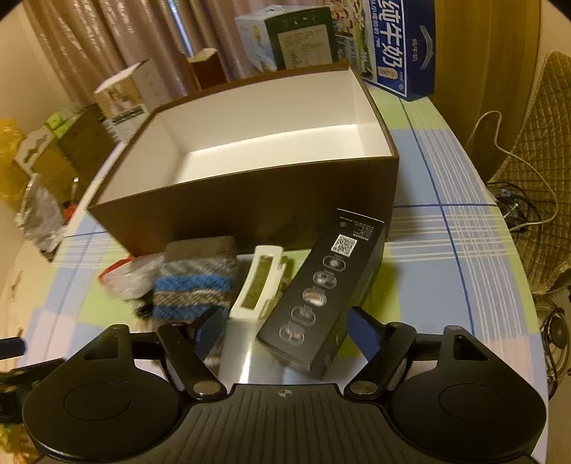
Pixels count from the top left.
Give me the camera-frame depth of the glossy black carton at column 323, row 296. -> 178 mm, roughly.
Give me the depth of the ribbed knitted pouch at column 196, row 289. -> 248 mm, roughly.
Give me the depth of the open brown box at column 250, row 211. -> 247 mm, roughly.
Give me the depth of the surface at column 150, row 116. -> 371 mm, roughly.
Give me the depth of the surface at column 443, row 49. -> 435 mm, roughly.
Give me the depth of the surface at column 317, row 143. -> 396 mm, roughly.
